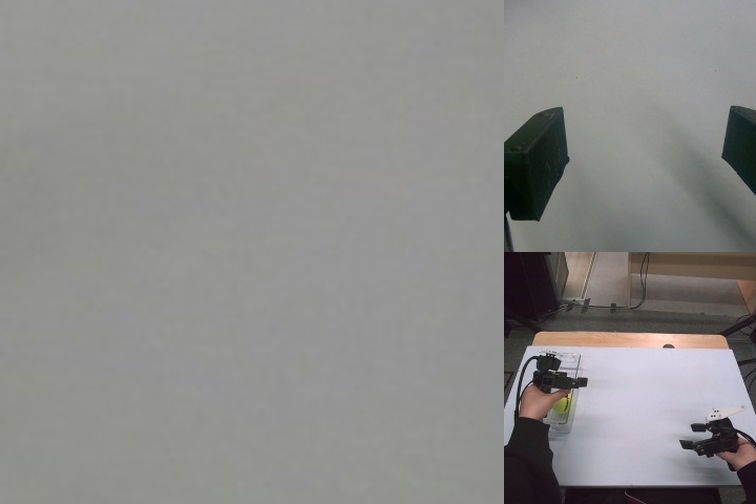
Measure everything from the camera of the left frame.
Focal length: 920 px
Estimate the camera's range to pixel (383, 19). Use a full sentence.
Pixel (383, 19) appears at a camera distance of 32.4 cm.

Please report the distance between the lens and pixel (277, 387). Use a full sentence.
The range from the camera to pixel (277, 387) is 24.8 cm.

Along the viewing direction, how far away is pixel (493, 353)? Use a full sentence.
Measured from the camera, pixel (493, 353) is 28.3 cm away.

